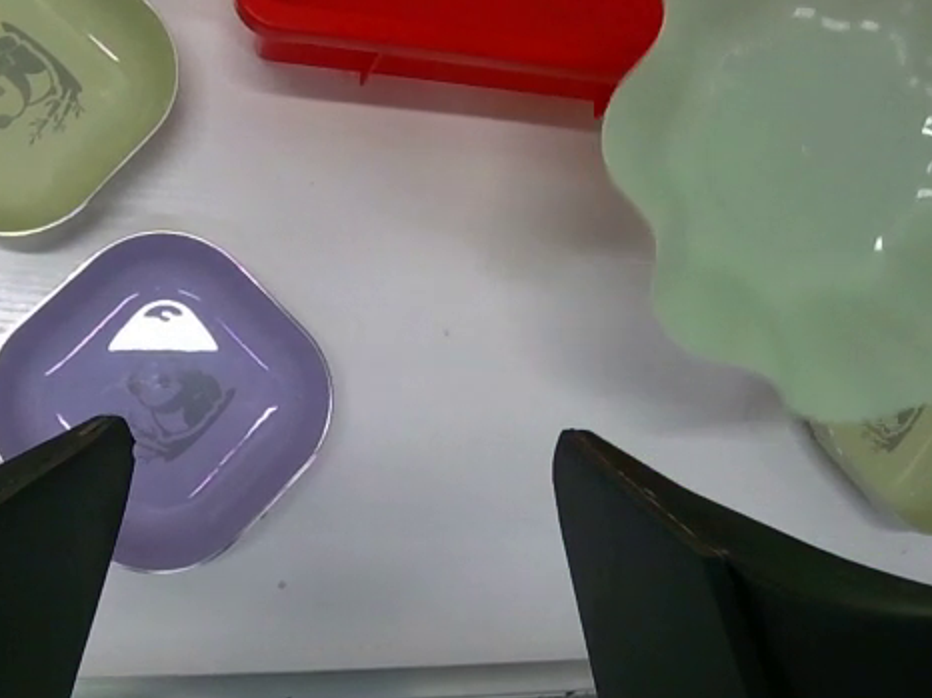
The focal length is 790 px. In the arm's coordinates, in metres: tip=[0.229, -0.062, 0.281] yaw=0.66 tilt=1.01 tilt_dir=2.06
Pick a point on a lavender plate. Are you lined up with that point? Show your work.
Lavender plate: pixel (163, 339)
Where the gripper would land if it went straight down: (225, 433)
Offset right in the picture ≈ -0.034 m
Offset up in the picture ≈ 0.048 m
Picture right, in the arm's axes = (cos(yaw), sin(yaw)) = (cos(0.66), sin(0.66)) = (0.790, 0.613)
Picture up, in the arm's axes = (-sin(yaw), cos(yaw)) = (-0.613, 0.790)
Move = offset right × picture right + offset up × picture up = -0.034 × (0.790, 0.613) + 0.048 × (-0.613, 0.790) = (-0.056, 0.017) m
Goal = tip + move = (0.229, -0.062) + (-0.056, 0.017) = (0.173, -0.045) m
Distance to move = √((-0.056)² + 0.017²) = 0.059 m
Lined up (within 0.02 m)? 0.059 ≥ 0.02, so no
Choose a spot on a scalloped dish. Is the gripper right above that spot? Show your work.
Scalloped dish: pixel (807, 133)
Where the gripper would land if it went straight down: (225, 433)
Offset right in the picture ≈ 0.222 m
Offset up in the picture ≈ 0.128 m
Picture right, in the arm's axes = (cos(yaw), sin(yaw)) = (cos(0.66), sin(0.66)) = (0.790, 0.613)
Picture up, in the arm's axes = (-sin(yaw), cos(yaw)) = (-0.613, 0.790)
Move = offset right × picture right + offset up × picture up = 0.222 × (0.790, 0.613) + 0.128 × (-0.613, 0.790) = (0.097, 0.237) m
Goal = tip + move = (0.229, -0.062) + (0.097, 0.237) = (0.326, 0.175) m
Distance to move = √(0.097² + 0.237²) = 0.256 m
Lined up (within 0.02 m)? 0.256 ≥ 0.02, so no
